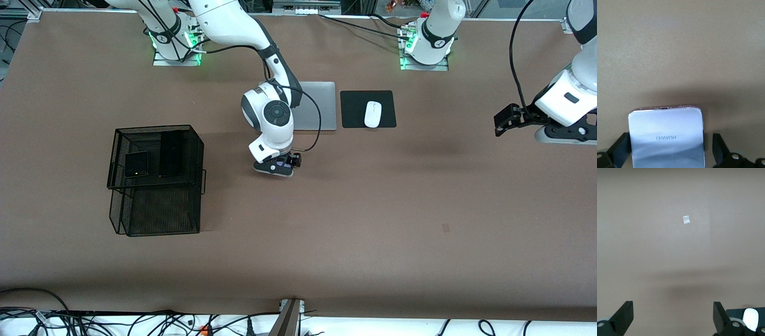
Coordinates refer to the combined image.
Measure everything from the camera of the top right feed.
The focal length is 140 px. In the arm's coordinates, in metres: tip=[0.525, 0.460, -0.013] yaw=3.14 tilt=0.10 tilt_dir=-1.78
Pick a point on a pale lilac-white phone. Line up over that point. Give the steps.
Pale lilac-white phone: at (666, 135)
Spot straight below the gripper: (673, 136)
Offset right in the image ~ -0.006 m
Offset up in the image ~ 0.012 m
Image right, in the arm's axes = (cos(yaw), sin(yaw)) = (cos(3.14), sin(3.14)) = (-1.000, 0.002)
Image up, in the arm's axes = (-sin(yaw), cos(yaw)) = (-0.002, -1.000)
Move = offset right * image right + offset up * image up = -0.006 * (-1.000, 0.002) + 0.012 * (-0.002, -1.000) = (0.006, -0.012) m
New position = tip + move = (0.525, 0.460) + (0.006, -0.012) = (0.531, 0.448) m
Length of the move = sqrt(0.006**2 + (-0.012)**2) = 0.013 m
Lined up before the move (within 0.02 m)? 0.013 < 0.02, so yes
